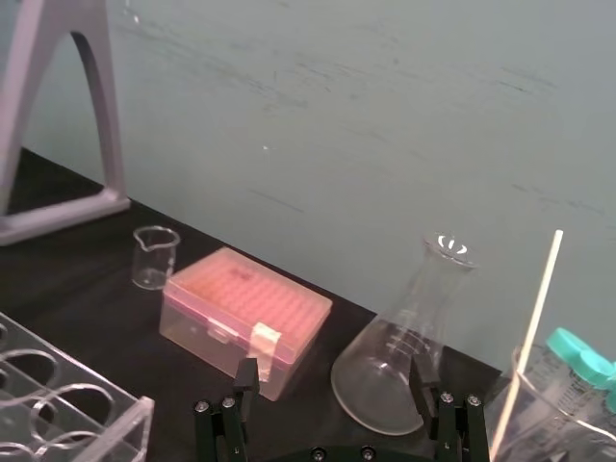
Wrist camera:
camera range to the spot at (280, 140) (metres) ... 0.68
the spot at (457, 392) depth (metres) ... 0.35
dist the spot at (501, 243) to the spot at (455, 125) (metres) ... 0.20
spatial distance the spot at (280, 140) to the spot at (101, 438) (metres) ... 0.59
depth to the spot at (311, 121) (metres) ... 0.65
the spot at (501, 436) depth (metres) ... 0.27
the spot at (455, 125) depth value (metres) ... 0.58
